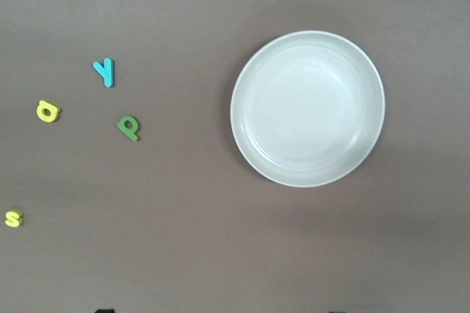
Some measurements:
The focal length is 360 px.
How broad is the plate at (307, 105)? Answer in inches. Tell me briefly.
Looks like 7.7 inches.
